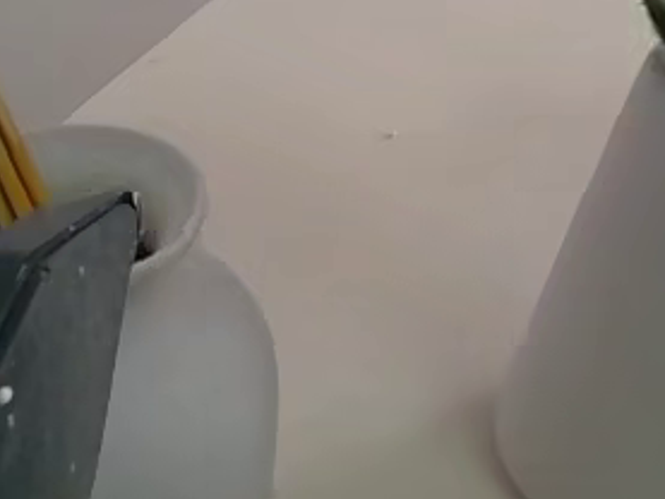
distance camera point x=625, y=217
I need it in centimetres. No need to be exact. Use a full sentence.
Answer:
The estimated depth of point x=625, y=217 from the camera is 23 centimetres.
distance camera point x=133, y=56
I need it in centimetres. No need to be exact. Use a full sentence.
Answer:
The estimated depth of point x=133, y=56 from the camera is 50 centimetres.
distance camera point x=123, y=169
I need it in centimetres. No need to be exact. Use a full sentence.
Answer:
The estimated depth of point x=123, y=169 from the camera is 18 centimetres.
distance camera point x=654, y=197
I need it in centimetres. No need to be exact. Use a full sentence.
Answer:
The estimated depth of point x=654, y=197 from the camera is 23 centimetres.
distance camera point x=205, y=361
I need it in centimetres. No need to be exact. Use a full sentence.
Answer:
The estimated depth of point x=205, y=361 from the camera is 18 centimetres.
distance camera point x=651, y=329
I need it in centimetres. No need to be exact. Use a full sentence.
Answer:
The estimated depth of point x=651, y=329 from the camera is 24 centimetres.
